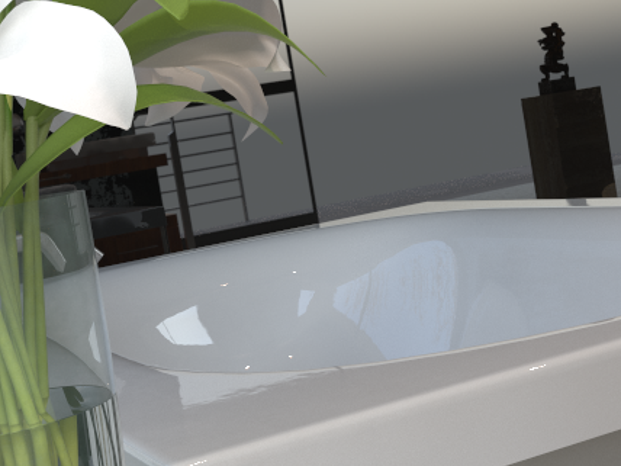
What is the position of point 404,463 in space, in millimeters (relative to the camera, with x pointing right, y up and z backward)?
(83, -202, -1135)

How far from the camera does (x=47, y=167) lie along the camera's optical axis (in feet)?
13.6

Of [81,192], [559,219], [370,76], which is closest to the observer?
[81,192]

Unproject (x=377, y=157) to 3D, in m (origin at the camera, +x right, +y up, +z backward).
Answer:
(0.24, 0.27, -4.60)

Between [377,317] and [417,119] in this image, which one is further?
[417,119]

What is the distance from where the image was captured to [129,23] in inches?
34.4

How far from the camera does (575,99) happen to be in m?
4.94

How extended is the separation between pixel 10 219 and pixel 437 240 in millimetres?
2176

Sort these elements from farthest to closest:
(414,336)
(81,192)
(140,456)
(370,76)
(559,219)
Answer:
(370,76) → (414,336) → (559,219) → (140,456) → (81,192)

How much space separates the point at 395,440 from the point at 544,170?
387 cm

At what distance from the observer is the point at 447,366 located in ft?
4.11

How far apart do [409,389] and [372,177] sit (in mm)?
3436

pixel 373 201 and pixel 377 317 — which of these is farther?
pixel 373 201

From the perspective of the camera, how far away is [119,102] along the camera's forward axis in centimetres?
66

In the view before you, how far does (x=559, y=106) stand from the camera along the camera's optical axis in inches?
193

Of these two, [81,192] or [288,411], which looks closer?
[81,192]

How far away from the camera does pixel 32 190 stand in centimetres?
85

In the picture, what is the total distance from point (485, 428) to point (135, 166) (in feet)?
10.5

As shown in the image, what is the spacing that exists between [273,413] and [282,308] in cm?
178

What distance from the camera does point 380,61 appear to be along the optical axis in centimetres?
460

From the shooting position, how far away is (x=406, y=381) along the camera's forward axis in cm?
122

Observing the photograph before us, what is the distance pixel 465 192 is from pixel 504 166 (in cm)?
20

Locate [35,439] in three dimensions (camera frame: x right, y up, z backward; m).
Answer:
(-0.16, -0.12, -0.78)
